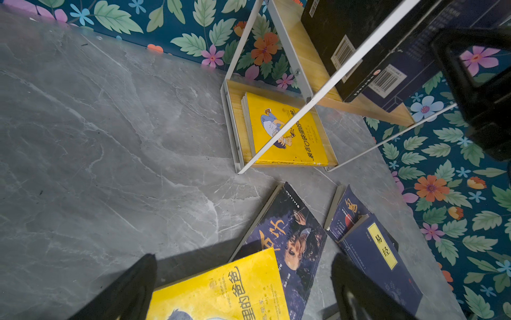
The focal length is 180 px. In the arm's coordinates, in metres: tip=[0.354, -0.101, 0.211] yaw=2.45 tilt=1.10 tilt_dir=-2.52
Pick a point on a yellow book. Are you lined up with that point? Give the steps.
Yellow book: at (238, 291)
Spot straight below the gripper: (178, 278)
Offset right in the image ≈ 0.077 m
Offset up in the image ≈ -0.015 m
Image right, in the arm's axes = (cos(yaw), sin(yaw)) = (cos(2.45), sin(2.45)) = (-0.770, 0.638)
Image up, in the arm's axes = (-sin(yaw), cos(yaw)) = (-0.638, -0.770)
Move = offset right × image right + offset up × image up = 0.077 × (-0.770, 0.638) + (-0.015) × (-0.638, -0.770) = (-0.050, 0.061) m
Goal = tip + move = (0.354, -0.101) + (-0.050, 0.061) = (0.304, -0.040) m
Length of the move = √((-0.050)² + 0.061²) = 0.079 m
Lined up (within 0.02 m)? 0.079 ≥ 0.02, so no
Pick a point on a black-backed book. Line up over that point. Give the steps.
Black-backed book: at (286, 228)
Spot straight below the gripper: (178, 278)
Offset right in the image ≈ 0.179 m
Offset up in the image ≈ 0.075 m
Image right, in the arm's axes = (cos(yaw), sin(yaw)) = (cos(2.45), sin(2.45)) = (-0.770, 0.638)
Image up, in the arm's axes = (-sin(yaw), cos(yaw)) = (-0.638, -0.770)
Move = offset right × image right + offset up × image up = 0.179 × (-0.770, 0.638) + 0.075 × (-0.638, -0.770) = (-0.186, 0.056) m
Goal = tip + move = (0.354, -0.101) + (-0.186, 0.056) = (0.168, -0.045) m
Length of the move = √((-0.186)² + 0.056²) = 0.194 m
Lined up to begin with (within 0.02 m)? 0.194 ≥ 0.02, so no
